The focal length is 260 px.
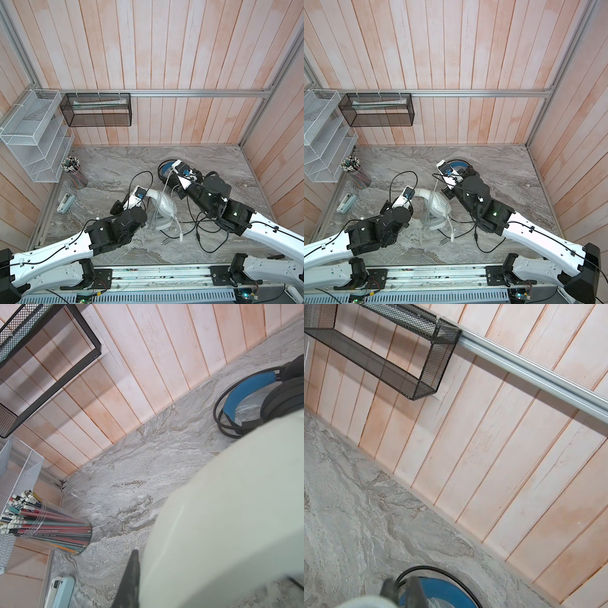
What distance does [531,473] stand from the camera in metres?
0.611

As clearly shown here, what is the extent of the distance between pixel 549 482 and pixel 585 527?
4.23 inches

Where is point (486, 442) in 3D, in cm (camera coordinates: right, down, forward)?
(6.1, -3.0, 62.1)

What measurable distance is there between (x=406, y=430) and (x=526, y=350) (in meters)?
0.326

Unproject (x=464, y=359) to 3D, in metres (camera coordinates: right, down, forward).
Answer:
(0.013, -0.199, 0.580)

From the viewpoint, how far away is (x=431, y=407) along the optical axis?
0.637 meters

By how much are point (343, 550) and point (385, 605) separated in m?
0.455

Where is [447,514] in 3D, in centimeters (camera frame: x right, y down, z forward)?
(-3.3, 14.4, 70.5)

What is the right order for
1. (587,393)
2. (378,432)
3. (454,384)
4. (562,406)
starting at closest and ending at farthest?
(587,393) → (562,406) → (454,384) → (378,432)

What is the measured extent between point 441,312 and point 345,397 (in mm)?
352

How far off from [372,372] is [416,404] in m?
0.178

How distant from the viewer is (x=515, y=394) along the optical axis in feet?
1.871

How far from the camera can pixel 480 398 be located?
1.950ft

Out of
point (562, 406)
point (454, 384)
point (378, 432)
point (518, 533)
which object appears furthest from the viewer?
point (378, 432)

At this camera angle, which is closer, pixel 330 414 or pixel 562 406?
pixel 562 406

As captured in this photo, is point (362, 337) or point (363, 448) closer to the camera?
point (362, 337)

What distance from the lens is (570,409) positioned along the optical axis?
550 millimetres

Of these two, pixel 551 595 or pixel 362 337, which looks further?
pixel 551 595

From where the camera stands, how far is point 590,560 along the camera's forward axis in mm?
628

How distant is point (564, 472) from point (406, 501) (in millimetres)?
350

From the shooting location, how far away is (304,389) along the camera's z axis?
2.467ft

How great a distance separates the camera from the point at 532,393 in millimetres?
562

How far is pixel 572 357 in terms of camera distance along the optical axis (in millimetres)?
521
